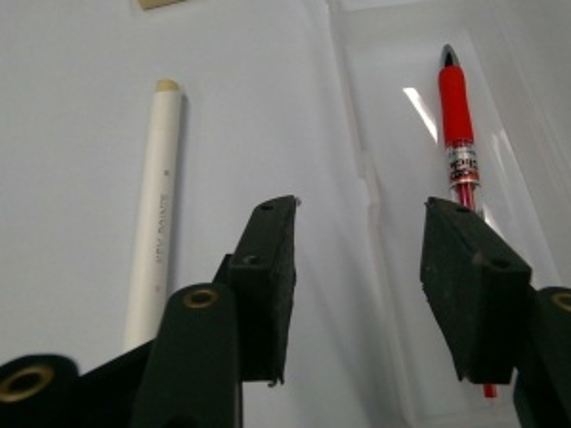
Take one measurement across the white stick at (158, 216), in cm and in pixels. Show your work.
Physical size ≈ 1.4 cm
Opposite edges: (137, 214), (173, 218)
Size in the image = √((173 - 137)² + (218 - 214)²) = 36 px
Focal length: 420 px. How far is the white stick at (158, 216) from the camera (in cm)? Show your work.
Distance = focal length × physical size / size in the image = 420 × 1.4 / 36 = 16.3 cm
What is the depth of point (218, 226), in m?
0.170
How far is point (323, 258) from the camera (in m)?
0.163
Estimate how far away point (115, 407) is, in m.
0.062
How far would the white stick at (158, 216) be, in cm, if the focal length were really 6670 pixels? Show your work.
Distance = focal length × physical size / size in the image = 6670 × 1.4 / 36 = 259.4 cm
